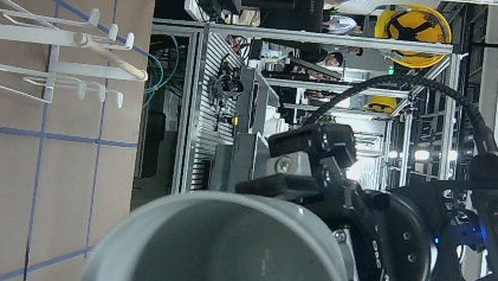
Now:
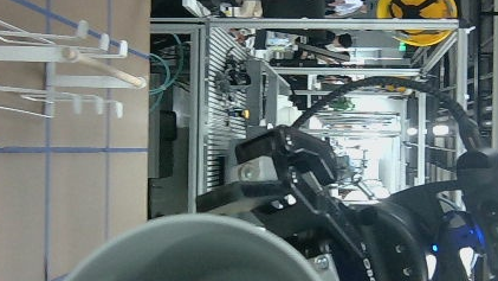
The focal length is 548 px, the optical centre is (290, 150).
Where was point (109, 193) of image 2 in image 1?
[97, 185]
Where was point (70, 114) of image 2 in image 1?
[69, 101]
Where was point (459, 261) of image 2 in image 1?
moved
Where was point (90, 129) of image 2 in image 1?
[85, 119]
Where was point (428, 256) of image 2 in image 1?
moved
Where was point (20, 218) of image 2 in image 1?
[10, 200]
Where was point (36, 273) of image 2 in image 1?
[17, 257]
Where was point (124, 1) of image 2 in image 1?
out of view
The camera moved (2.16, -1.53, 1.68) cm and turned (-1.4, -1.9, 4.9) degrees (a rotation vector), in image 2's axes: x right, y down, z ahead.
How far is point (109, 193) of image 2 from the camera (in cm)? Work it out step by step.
Match in image 1: (97, 185)
Lens distortion: small
With the camera's turn undone = (97, 185) rotated by (1.4, 1.9, -4.9) degrees = (121, 187)
Parallax in x = 121 - 109 = 12 px
Pixels from centre = 121 - 290 = -169 px
Depth = (focal length * move right - pixels from centre * move ahead) / parallax = (548 * 2.16 - (-169) * 1.68) / 12 = (1183.68 - (-283.92)) / 12 = 1467.6 / 12 = 122.3 cm
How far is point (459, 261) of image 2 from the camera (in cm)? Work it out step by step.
Match in image 1: it moved, so can't triangulate
Estimated depth ~ 31.1 cm
